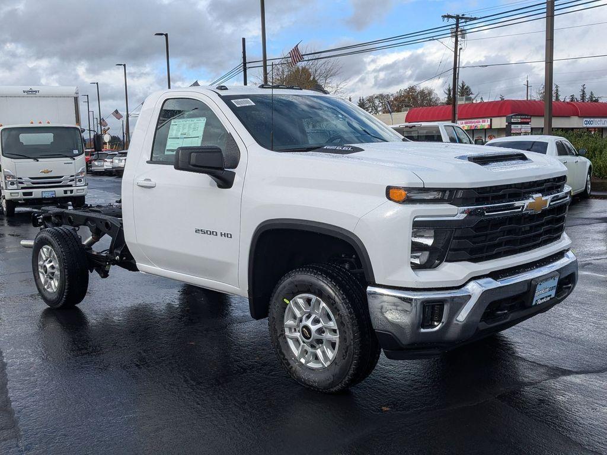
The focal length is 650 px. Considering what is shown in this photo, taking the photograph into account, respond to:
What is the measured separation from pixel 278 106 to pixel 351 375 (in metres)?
2.24

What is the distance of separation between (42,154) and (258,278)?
572 inches

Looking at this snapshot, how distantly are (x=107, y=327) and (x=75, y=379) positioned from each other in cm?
137

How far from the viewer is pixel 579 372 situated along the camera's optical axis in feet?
15.1

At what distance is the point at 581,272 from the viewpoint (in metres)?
7.98

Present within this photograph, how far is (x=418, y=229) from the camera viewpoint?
364cm

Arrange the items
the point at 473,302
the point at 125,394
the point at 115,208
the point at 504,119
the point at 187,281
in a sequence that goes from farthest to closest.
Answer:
the point at 504,119 → the point at 115,208 → the point at 187,281 → the point at 125,394 → the point at 473,302

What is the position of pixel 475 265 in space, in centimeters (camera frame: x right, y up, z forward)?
(99, -22, 374)

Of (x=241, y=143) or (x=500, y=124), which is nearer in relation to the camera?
(x=241, y=143)

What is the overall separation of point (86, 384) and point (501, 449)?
2.84m

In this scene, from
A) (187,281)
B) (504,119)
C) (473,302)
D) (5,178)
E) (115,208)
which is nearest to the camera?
(473,302)

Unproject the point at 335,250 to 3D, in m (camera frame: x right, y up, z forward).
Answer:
(0.22, -0.16, 4.45)

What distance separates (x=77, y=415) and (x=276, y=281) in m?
1.58

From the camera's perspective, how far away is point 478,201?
375cm

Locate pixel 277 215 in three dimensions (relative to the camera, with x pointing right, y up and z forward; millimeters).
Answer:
(-172, 75, 4227)

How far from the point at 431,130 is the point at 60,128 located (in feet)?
33.7

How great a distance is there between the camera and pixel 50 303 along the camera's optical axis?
21.7 feet

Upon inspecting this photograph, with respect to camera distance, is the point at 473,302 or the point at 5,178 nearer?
the point at 473,302

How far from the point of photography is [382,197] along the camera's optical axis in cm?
370

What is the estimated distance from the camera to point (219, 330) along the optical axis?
5824 mm

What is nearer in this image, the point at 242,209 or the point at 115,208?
the point at 242,209

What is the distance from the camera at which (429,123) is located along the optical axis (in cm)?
1877

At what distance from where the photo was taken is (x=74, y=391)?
4477mm
